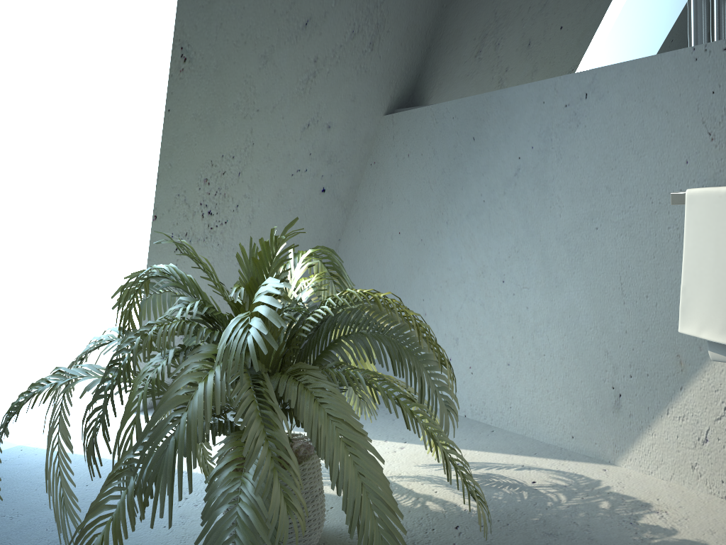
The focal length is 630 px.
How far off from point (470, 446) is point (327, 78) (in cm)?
143

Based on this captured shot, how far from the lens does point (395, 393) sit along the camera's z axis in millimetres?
2846

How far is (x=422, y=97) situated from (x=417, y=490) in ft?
5.01

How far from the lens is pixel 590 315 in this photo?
6.52 feet

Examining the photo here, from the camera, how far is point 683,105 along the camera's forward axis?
1663 mm

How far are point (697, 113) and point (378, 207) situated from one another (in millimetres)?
1362

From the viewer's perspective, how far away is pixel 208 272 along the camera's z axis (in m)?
1.61

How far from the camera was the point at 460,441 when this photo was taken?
229 centimetres

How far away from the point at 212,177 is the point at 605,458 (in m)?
1.66

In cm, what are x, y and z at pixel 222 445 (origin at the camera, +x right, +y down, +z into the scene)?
(-55, 68, 246)

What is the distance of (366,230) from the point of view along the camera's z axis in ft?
9.28

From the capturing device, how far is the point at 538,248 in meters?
2.10

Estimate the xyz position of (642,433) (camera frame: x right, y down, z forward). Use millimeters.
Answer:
(849, 490, 1909)

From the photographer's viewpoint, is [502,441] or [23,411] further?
[23,411]

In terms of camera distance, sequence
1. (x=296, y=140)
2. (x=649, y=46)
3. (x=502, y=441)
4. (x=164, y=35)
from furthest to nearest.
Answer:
(x=296, y=140) > (x=502, y=441) > (x=164, y=35) > (x=649, y=46)

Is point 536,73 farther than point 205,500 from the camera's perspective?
Yes

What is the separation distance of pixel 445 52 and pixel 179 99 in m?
1.05

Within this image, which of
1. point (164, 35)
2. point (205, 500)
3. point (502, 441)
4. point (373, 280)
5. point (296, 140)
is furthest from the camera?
point (373, 280)

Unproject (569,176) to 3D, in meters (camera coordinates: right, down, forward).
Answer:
(0.65, -0.30, 1.96)

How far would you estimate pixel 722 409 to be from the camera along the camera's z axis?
5.61ft

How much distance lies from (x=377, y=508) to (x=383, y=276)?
156cm

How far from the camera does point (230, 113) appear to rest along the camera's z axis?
2.18 meters
